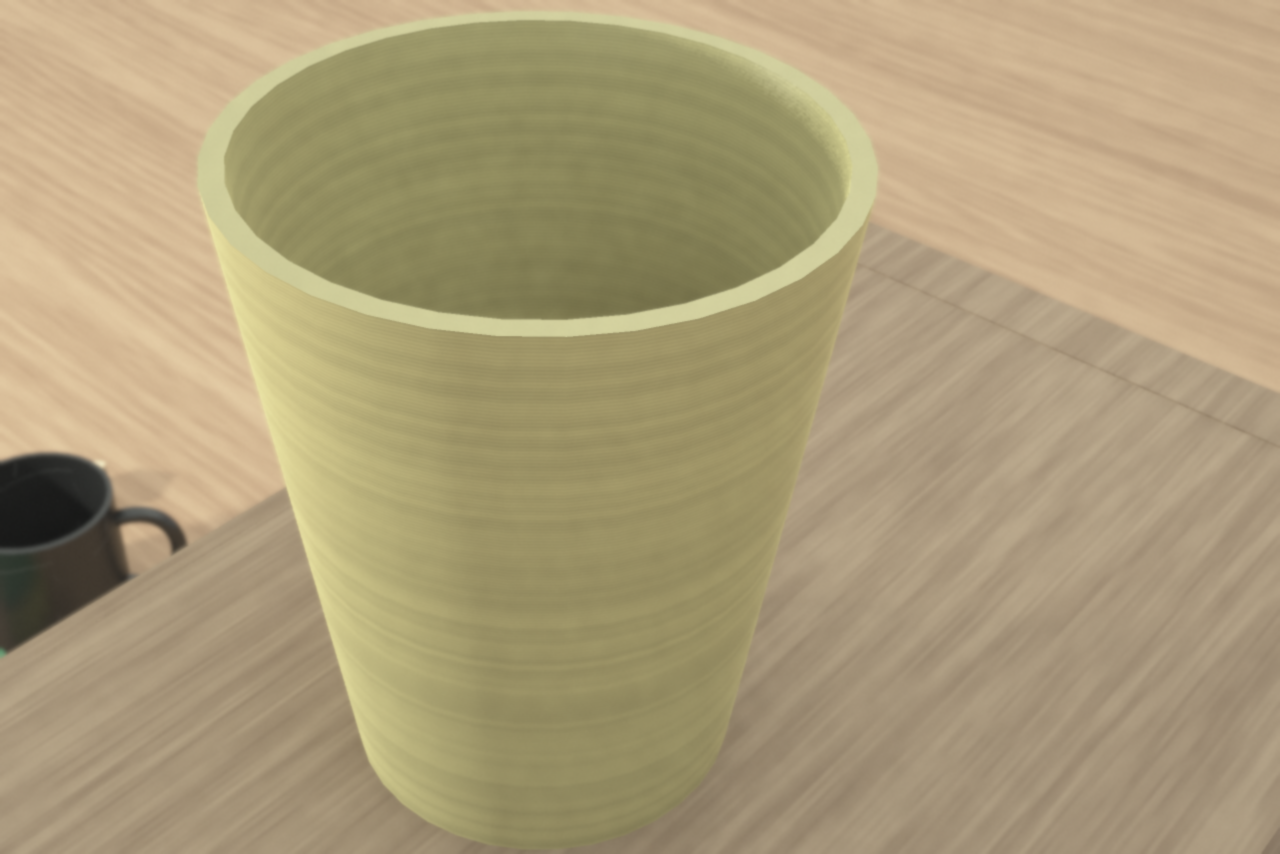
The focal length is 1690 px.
Input: How far is the cup at <539, 460> from me, looking through this camera? Roughly is fine. Reply in plain English.
Output: Somewhere near 7 inches.
Input: How far is the mug at <73, 563> away from the surface at <45, 801>? Roughly is fine. Reply in plain English.
Output: approx 29 inches
Input: Verify: the surface at <45, 801> has smaller depth from the camera than the surface at <1141, 605>.
Output: Yep
